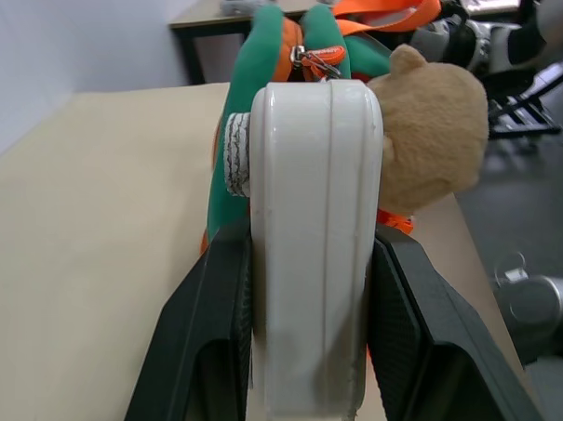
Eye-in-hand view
What's the range from the camera to point (348, 333)?
Answer:
3.0 in or so.
Let me check the distance from point (270, 386) to point (301, 111).
Answer:
About 2.3 in, straight-line.
Is distance camera to point (275, 274) smaller than 7 in? Return a boolean.
Answer:
True
How far does the camera sit from point (315, 362)?
Answer:
Approximately 3.1 in.
How far is point (270, 386) from me, looking through this camera?
Answer:
3.1 in from the camera.
